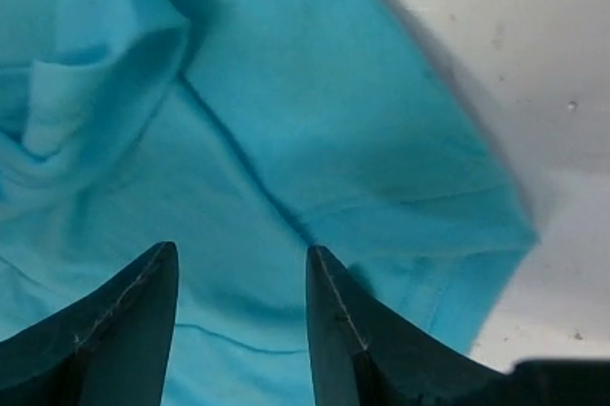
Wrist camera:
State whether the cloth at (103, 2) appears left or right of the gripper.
left

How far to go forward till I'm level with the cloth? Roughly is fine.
65 millimeters

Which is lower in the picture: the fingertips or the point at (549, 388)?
the point at (549, 388)

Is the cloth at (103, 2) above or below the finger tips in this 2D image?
above

